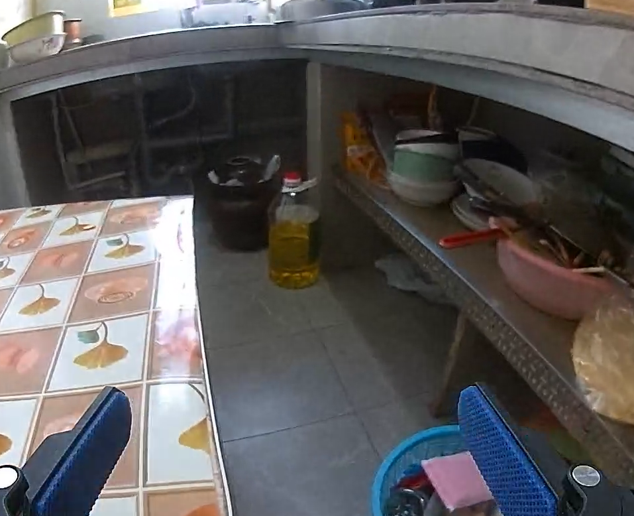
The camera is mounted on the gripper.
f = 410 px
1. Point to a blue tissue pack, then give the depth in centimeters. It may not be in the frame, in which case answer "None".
None
2. Where along the depth axis is the grey tiled floor at (306, 394), counting from the camera? Round it. Reply in plain English. It may not be in the frame, in which case answer "None".
The camera is 90 cm from the grey tiled floor at (306, 394).
